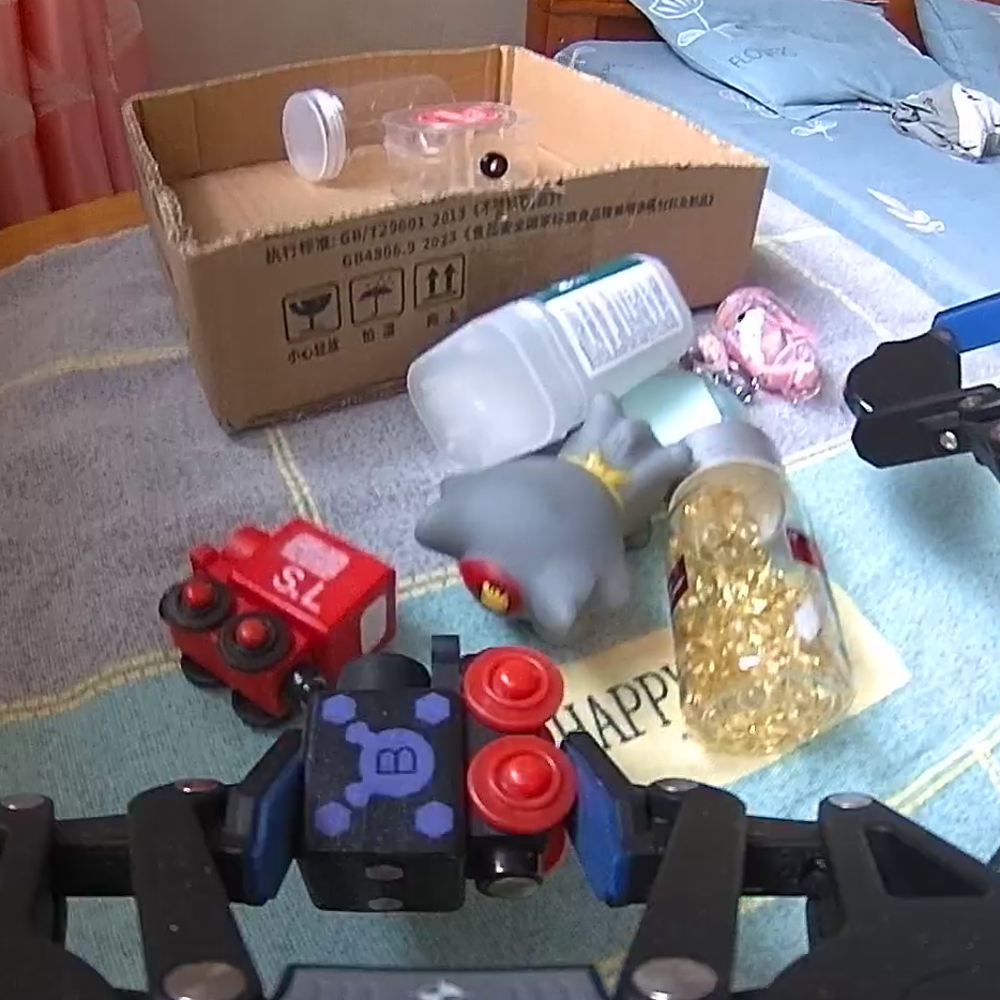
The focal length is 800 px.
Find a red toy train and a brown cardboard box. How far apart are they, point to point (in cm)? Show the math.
Red toy train: at (267, 620), depth: about 19.6 cm
Brown cardboard box: at (308, 292), depth: about 25.4 cm
Difference across the image: about 10.4 cm
Depth difference = 25.4 - 19.6 = 5.8 cm
Total distance = sqrt(difference across the image^2 + depth difference^2) = sqrt(10.4^2 + 5.8^2) = 11.9 cm
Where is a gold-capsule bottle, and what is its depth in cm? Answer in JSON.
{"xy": [760, 654], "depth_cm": 18.8}
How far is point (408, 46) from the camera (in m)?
1.26
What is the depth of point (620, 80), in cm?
104.4
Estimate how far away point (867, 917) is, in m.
0.07
